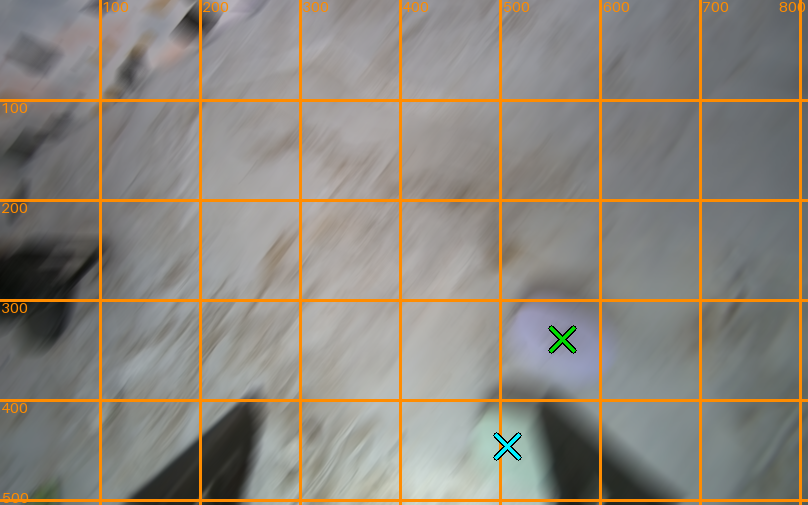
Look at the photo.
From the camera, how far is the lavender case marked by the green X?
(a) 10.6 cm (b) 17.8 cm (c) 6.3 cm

(b)

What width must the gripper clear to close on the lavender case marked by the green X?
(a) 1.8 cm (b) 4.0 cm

(b)

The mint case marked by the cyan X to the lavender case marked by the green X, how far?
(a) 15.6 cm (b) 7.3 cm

(b)

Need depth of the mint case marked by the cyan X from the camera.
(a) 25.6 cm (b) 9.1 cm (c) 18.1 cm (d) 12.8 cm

(c)

